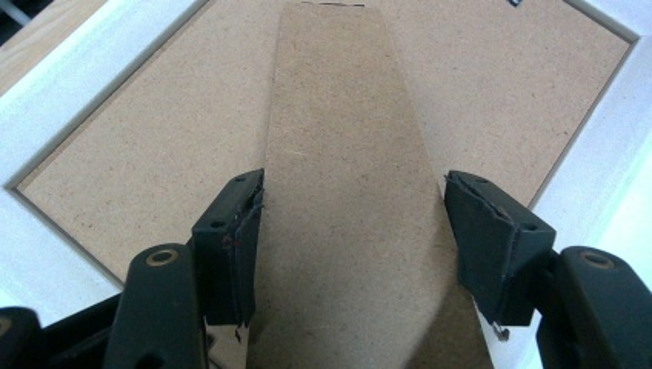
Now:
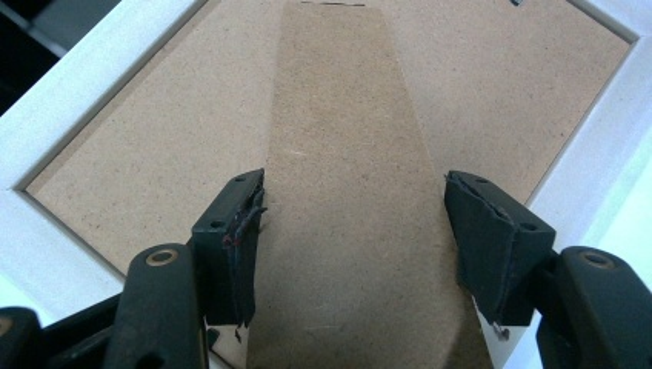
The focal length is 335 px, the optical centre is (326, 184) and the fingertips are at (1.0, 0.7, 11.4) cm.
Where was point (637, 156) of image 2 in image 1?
[642, 153]
